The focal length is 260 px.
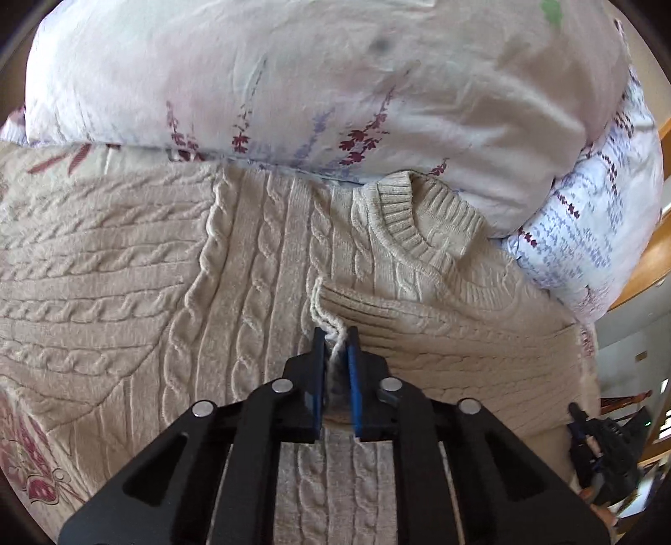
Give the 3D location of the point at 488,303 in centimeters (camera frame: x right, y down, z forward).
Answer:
(13.3, 2.6, 19.2)

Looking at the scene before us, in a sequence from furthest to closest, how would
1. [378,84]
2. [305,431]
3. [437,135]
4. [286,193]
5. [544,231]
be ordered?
1. [544,231]
2. [286,193]
3. [437,135]
4. [378,84]
5. [305,431]

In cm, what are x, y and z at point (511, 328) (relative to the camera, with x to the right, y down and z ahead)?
(16.3, 5.0, 19.3)

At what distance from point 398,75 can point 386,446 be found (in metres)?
0.176

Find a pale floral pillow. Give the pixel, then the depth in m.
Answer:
(294, 84), 0.088 m

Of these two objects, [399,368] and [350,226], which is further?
[350,226]

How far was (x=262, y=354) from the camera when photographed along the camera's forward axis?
106 millimetres

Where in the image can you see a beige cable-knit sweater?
[252,273]

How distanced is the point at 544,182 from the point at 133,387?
31.4 cm

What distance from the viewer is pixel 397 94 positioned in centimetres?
9.4

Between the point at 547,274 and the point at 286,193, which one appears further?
the point at 547,274

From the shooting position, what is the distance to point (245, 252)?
0.394 ft

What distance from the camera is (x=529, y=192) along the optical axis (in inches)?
6.46

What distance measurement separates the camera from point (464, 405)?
2.52 inches

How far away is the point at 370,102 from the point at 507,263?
9.04 inches

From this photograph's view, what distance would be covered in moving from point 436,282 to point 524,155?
0.380 feet

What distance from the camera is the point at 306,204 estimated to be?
0.481 feet

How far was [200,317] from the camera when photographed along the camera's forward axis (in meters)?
0.100

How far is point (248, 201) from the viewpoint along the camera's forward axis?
0.424 feet
